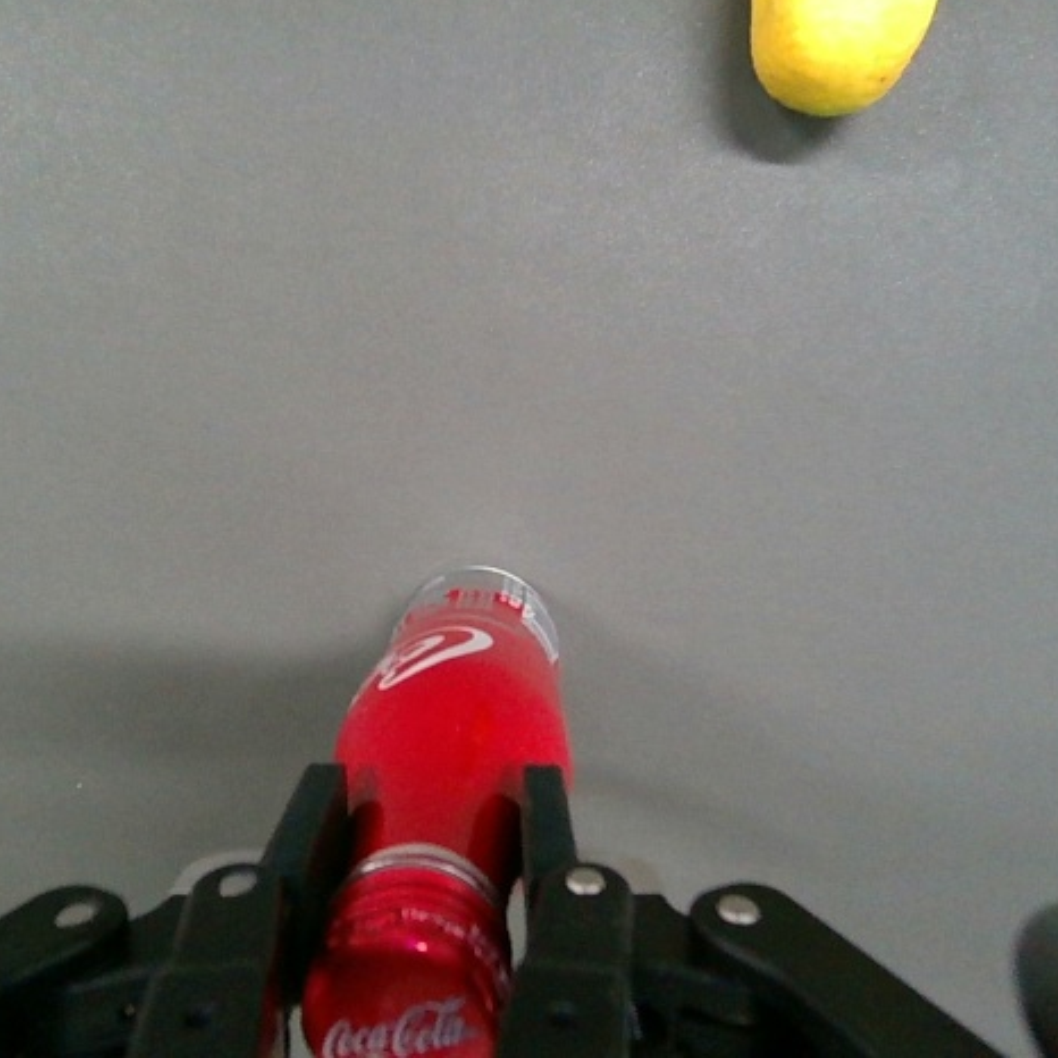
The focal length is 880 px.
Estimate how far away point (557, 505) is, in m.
0.290
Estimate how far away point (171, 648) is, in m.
0.300
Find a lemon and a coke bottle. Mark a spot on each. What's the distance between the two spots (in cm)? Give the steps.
Lemon: at (836, 30), depth ≈ 22.9 cm
Coke bottle: at (452, 716), depth ≈ 16.4 cm
Offset in the image plane ≈ 19.3 cm
Depth offset = 22.9 - 16.4 = 6.5 cm
Straight-line distance = √(offset in the image plane² + depth offset²) = √(19.3² + 6.5²) = 20.4 cm
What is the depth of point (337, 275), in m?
0.283
